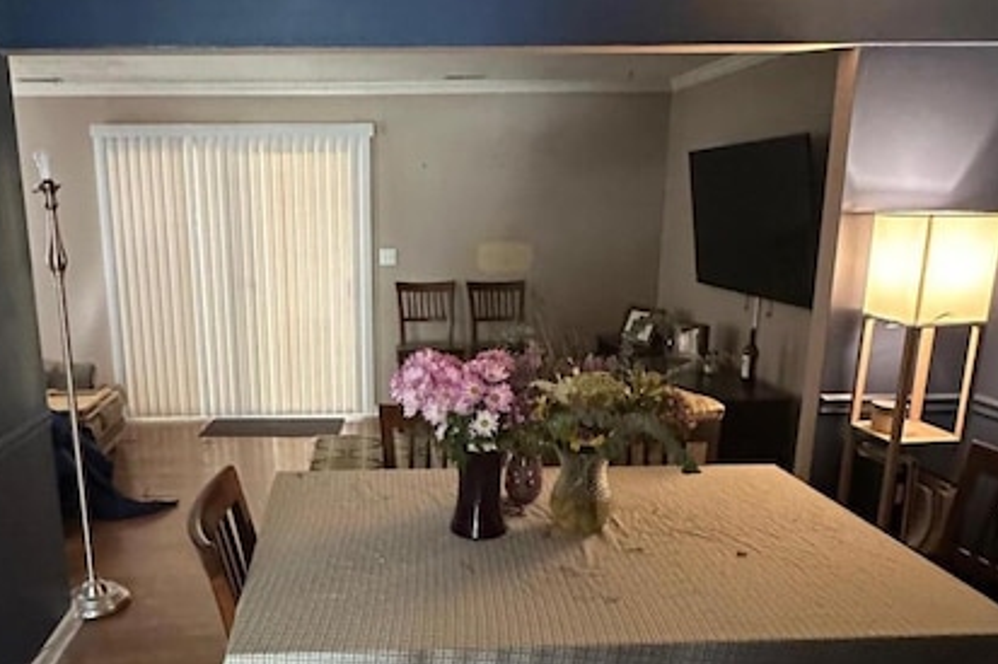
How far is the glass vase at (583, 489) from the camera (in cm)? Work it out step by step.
Endpoints: (579, 450), (579, 539)
Real span ~ 20.3 cm
Span in pixels = 539 - 450 = 89 px
Focal length ~ 770 px
Distance from the camera = focal length * real span / span in pixels = 770 * 20.3 / 89 = 175.6 cm
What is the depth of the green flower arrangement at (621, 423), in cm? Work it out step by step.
Endpoints: (527, 409), (694, 426)
Real span ~ 37.6 cm
Span in pixels = sqrt((694 - 527)**2 + (426 - 409)**2) = 168 px
Distance from the camera = focal length * real span / span in pixels = 770 * 37.6 / 168 = 172.3 cm
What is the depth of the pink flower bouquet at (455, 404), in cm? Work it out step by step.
Endpoints: (391, 400), (520, 400)
Real span ~ 27.7 cm
Span in pixels = 520 - 391 = 129 px
Distance from the camera = focal length * real span / span in pixels = 770 * 27.7 / 129 = 165.3 cm
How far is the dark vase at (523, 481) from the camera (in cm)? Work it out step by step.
Endpoints: (522, 453), (519, 516)
Real span ~ 15.8 cm
Span in pixels = sqrt((522 - 519)**2 + (516 - 453)**2) = 63 px
Distance from the camera = focal length * real span / span in pixels = 770 * 15.8 / 63 = 193.1 cm
